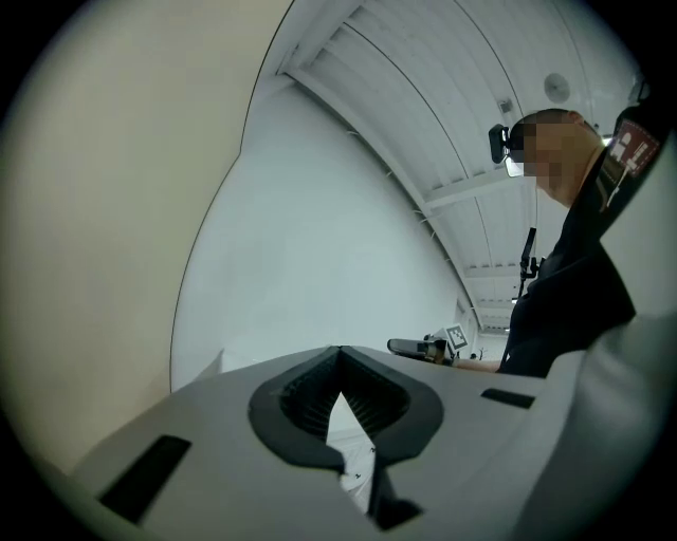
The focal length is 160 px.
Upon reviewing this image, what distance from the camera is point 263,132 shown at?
82.1 cm

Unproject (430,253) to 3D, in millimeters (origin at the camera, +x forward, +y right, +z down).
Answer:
(2084, 1301, -233)

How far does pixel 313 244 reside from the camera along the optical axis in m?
1.010

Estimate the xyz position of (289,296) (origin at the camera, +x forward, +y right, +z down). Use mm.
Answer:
(892, -284, 157)

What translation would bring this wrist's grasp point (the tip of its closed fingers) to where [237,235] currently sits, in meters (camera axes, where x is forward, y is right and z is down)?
(0.632, -0.534, -0.233)

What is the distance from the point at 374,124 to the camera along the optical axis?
4.048ft

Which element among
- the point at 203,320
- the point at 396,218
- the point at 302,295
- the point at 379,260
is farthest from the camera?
the point at 396,218

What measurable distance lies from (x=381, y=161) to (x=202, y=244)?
180.4cm

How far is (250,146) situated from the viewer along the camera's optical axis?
0.773m

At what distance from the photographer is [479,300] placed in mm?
3638

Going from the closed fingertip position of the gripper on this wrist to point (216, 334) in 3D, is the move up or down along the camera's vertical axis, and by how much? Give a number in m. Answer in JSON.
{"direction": "down", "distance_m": 0.269}

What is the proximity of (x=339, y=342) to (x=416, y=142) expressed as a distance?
1976 millimetres

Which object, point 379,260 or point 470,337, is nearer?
point 379,260

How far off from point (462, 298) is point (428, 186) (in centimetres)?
304.0

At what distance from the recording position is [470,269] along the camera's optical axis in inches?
103.92

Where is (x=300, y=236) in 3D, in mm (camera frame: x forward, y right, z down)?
(962, -233, -207)

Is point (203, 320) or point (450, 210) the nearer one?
point (203, 320)

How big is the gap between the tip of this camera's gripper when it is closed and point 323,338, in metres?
0.985

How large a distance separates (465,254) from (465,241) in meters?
0.377

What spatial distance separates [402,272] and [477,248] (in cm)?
177.0

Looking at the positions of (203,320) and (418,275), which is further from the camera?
(418,275)

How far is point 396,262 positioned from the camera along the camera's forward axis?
1.541 metres

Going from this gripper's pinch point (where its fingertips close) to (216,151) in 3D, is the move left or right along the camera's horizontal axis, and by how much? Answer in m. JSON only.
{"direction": "left", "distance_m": 0.469}

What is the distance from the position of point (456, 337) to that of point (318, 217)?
991mm

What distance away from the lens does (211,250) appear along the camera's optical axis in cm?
66.0

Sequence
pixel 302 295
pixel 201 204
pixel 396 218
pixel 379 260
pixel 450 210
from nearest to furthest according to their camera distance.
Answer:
pixel 201 204, pixel 302 295, pixel 379 260, pixel 396 218, pixel 450 210

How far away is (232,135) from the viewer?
1.575ft
